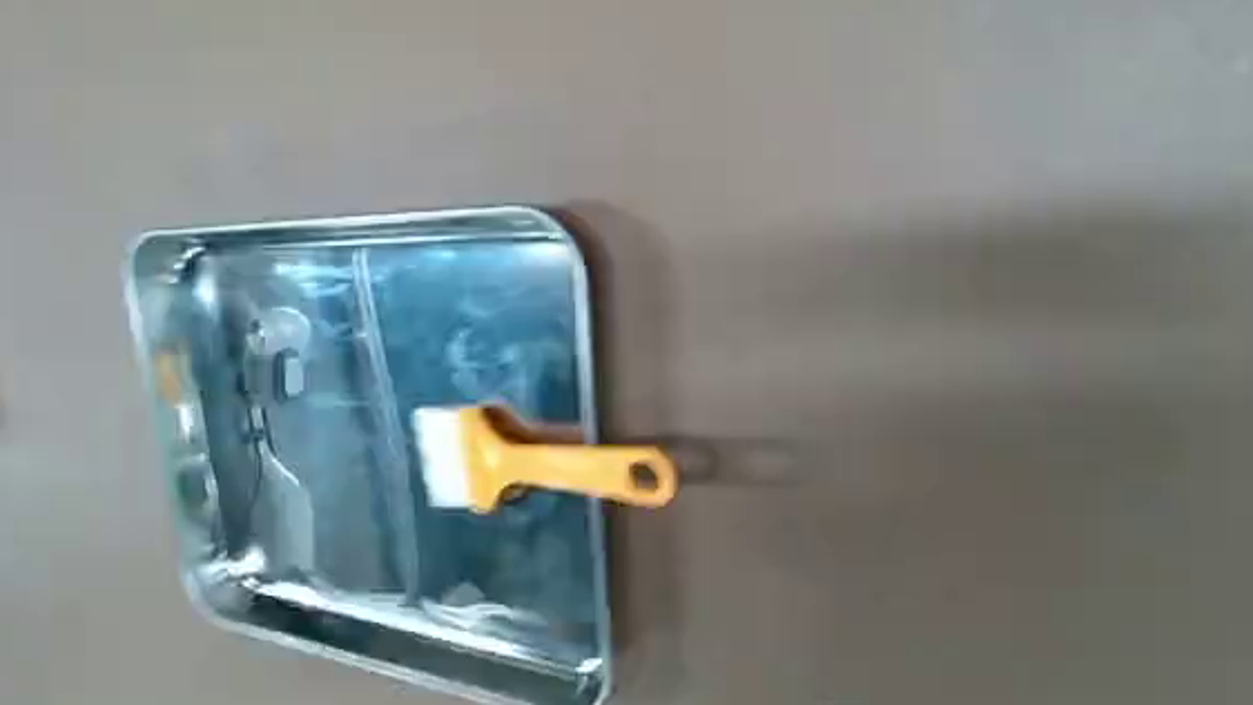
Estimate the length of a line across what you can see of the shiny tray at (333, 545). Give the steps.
Actual span ≈ 20.6 cm
Edges: (352, 216), (382, 670)
Span in the image = √((382 − 352)² + (670 − 216)²) = 455 px
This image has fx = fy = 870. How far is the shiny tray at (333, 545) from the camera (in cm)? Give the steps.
Depth = focal length × actual span ÷ span in the image = 870 × 20.6 ÷ 455 = 39.4 cm
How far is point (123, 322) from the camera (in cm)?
47.3
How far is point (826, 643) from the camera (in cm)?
31.0
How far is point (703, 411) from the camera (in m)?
0.313
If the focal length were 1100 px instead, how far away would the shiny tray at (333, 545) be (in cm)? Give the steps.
Depth = focal length × actual span ÷ span in the image = 1100 × 20.6 ÷ 455 = 49.8 cm
